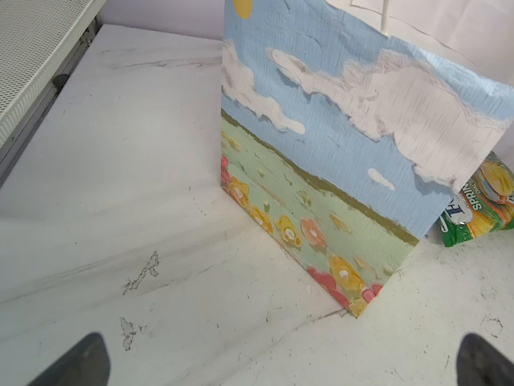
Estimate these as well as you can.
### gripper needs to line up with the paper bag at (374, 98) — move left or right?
Right.

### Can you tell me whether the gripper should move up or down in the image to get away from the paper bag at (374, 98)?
Down.

